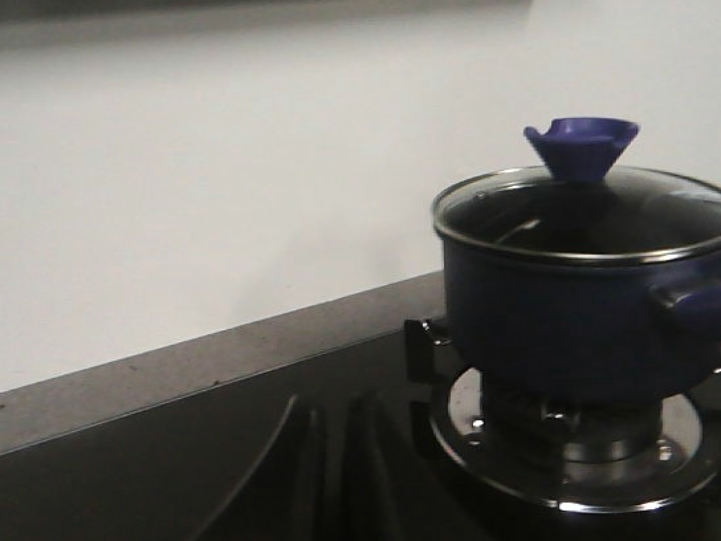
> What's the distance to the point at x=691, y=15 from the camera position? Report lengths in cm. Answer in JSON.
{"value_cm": 72.7}
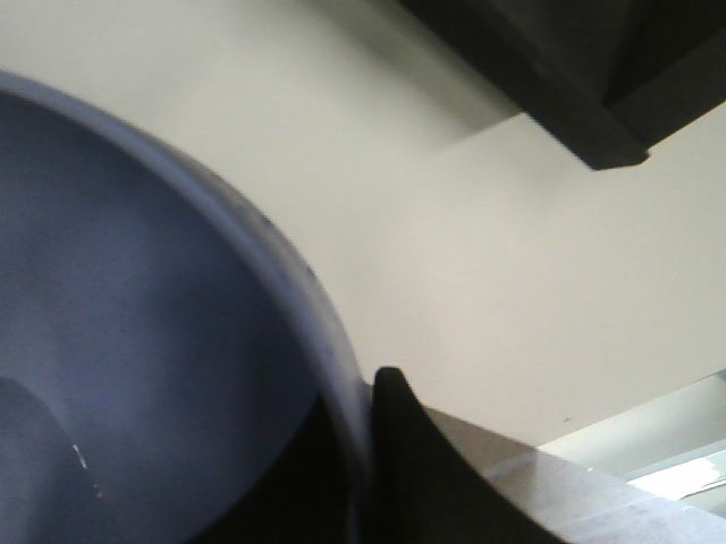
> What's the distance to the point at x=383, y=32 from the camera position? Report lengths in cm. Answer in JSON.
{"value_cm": 29.8}
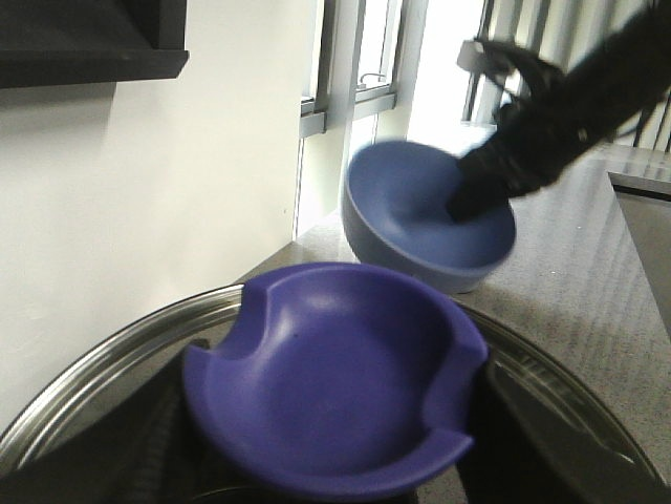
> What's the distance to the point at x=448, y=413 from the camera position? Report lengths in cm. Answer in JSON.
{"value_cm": 9.8}
